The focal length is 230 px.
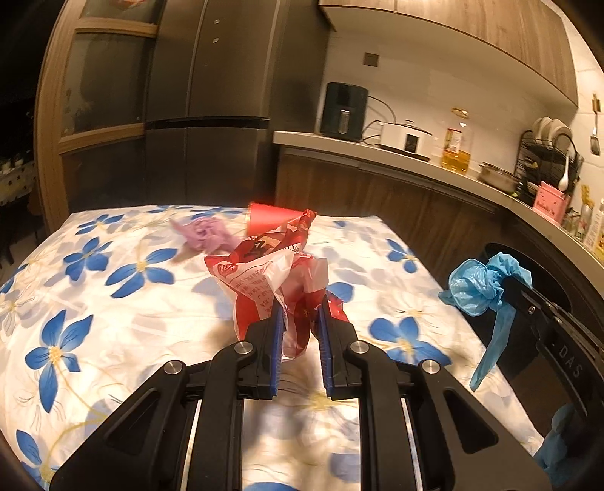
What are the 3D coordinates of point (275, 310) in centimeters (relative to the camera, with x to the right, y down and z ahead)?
(-1.1, 2.8, 9.9)

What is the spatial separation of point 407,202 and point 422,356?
2.342 ft

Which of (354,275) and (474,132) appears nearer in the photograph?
(354,275)

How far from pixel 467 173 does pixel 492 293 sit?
1.284 metres

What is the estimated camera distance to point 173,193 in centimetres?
97.6

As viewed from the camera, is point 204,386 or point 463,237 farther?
point 463,237

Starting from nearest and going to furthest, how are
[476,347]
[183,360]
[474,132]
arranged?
1. [183,360]
2. [476,347]
3. [474,132]

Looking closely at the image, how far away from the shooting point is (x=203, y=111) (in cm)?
75.0

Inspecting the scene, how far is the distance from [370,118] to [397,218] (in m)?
0.702

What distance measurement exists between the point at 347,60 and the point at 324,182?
889mm

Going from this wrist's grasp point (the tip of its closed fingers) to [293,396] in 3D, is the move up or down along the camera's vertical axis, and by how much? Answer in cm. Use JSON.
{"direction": "down", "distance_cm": 8.0}

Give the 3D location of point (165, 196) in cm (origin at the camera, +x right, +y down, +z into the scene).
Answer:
(-67.6, -25.2, 100.4)

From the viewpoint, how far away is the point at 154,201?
41.32 inches

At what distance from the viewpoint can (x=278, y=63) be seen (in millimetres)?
659

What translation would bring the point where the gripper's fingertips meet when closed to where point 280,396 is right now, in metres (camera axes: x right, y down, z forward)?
(-0.015, 0.080, 0.021)

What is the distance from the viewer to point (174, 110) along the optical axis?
0.785 meters

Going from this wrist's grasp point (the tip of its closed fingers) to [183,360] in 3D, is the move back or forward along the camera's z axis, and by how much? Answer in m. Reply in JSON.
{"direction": "forward", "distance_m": 0.027}

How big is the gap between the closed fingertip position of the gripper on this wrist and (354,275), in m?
0.186

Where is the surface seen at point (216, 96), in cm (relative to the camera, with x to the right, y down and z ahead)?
(-32.1, -56.9, 70.9)

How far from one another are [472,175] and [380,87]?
2.380ft

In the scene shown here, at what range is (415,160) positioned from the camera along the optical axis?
0.703 m

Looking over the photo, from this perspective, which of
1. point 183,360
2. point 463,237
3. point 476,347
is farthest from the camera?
point 463,237

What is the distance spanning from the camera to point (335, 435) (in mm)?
129

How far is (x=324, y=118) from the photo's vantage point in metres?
1.030

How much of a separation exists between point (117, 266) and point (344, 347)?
299 millimetres

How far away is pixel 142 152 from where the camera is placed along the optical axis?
3.283 feet

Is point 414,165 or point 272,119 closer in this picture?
point 414,165
